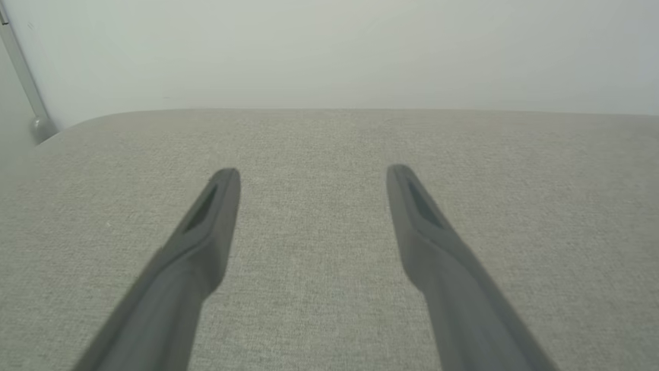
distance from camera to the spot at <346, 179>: 13.6 in
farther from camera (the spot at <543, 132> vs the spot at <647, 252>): The spot at <543, 132>
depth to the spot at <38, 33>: 27.0 in
